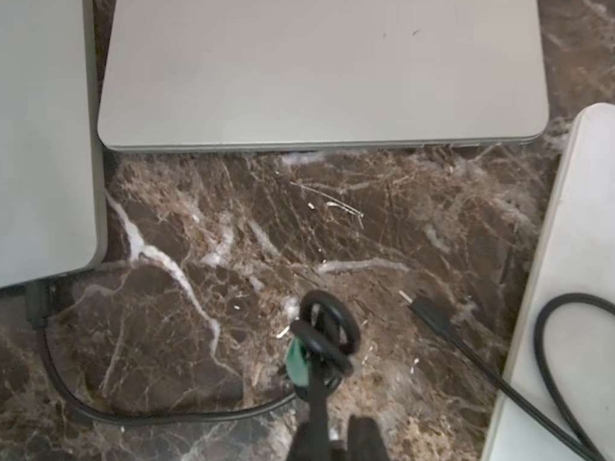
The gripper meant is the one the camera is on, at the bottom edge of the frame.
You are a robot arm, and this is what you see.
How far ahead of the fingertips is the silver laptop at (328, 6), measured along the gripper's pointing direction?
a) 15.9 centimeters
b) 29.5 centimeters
a)

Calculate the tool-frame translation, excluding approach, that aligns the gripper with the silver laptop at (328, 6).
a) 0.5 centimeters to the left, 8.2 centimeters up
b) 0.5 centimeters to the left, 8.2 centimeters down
a)

